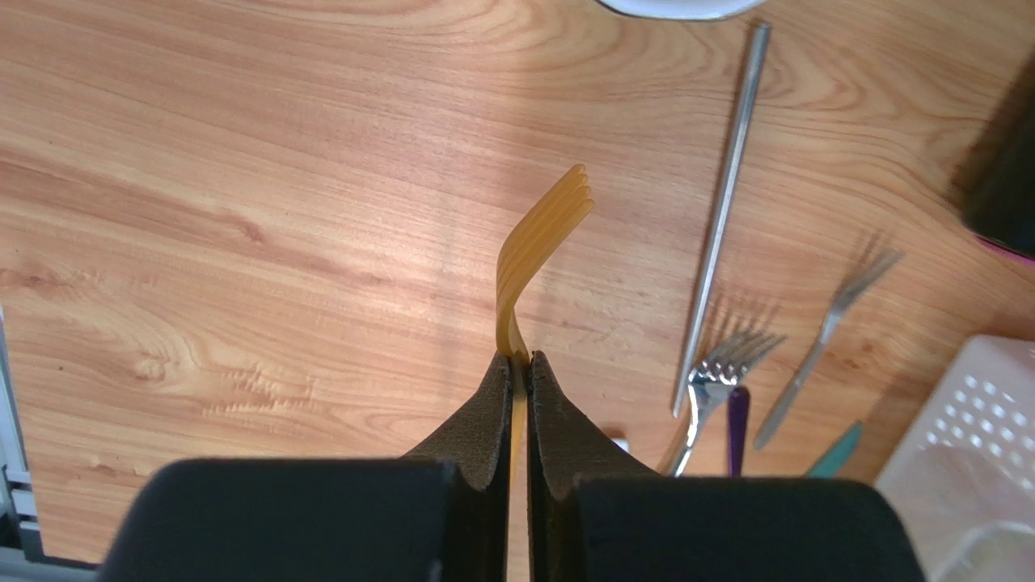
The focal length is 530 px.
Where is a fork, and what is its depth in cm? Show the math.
Position in the image: (850, 292)
Opposite edges: (763, 421), (888, 249)
Apparent span = sqrt((888 - 763)^2 + (421 - 249)^2) = 213 px
True span ≈ 10.7 cm
Depth = focal length * true span / apparent span = 530 * 10.7 / 213 = 26.6 cm
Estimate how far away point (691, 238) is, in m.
0.24
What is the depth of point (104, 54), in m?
0.20
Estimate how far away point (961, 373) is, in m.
0.26
